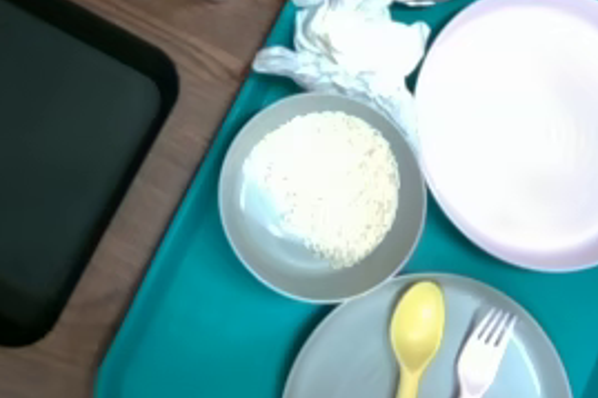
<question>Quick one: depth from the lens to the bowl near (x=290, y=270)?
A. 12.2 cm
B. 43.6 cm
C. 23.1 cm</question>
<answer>B</answer>
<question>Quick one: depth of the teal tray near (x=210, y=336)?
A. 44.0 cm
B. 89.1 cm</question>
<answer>A</answer>
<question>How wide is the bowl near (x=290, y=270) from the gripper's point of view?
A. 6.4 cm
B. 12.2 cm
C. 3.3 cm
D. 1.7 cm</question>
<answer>B</answer>
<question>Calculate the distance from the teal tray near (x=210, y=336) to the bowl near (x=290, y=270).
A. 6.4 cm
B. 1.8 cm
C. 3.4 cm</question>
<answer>A</answer>
